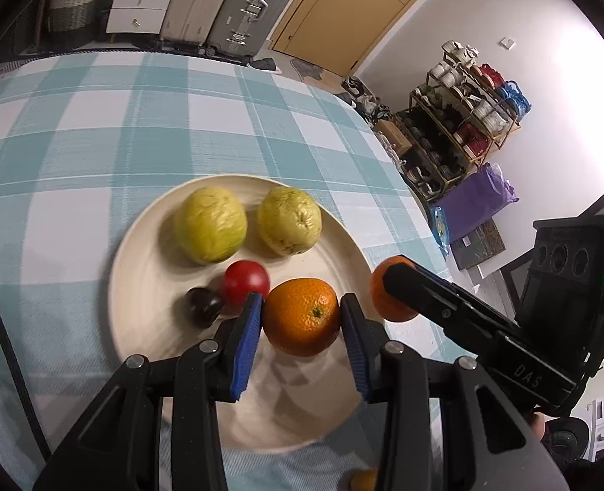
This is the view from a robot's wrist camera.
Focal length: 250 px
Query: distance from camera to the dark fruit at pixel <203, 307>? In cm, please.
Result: ~13.3 cm
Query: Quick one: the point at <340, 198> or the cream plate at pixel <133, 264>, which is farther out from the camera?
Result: The point at <340, 198>
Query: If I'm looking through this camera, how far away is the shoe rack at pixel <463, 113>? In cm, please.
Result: ~122.0 cm
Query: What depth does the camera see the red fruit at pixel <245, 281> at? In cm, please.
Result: ~14.8 cm
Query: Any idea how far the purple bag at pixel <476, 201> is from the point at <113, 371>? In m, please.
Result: ~1.560 m
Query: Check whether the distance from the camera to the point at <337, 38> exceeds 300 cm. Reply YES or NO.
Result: NO
